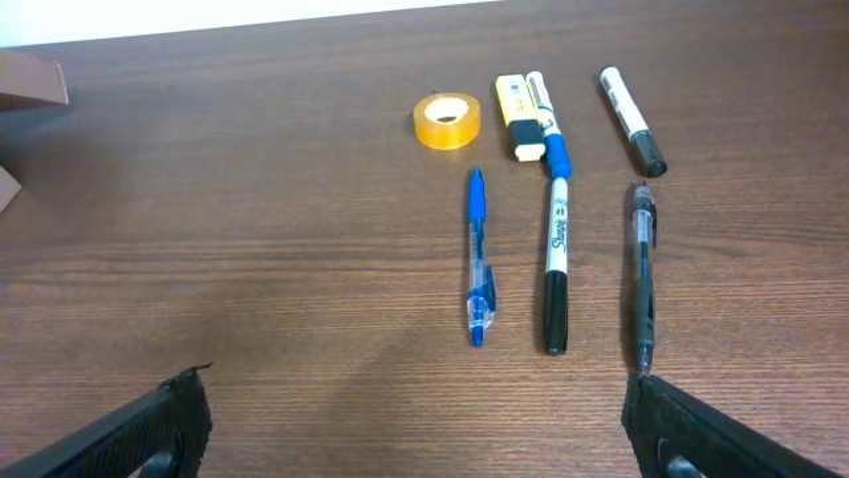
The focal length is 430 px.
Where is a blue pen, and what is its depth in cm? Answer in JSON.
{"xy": [482, 287], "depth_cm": 24.8}
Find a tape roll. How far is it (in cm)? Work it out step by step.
Pixel: (446, 113)
Edges: (414, 121), (479, 121)
Apparent size = 479 - 414 = 65 px
True size ≈ 5.3 cm
Depth = focal length · true size / apparent size = 430 · 5.3 / 65 = 35.1 cm
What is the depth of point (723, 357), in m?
0.22
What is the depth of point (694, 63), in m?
0.41
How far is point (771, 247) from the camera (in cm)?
26.1
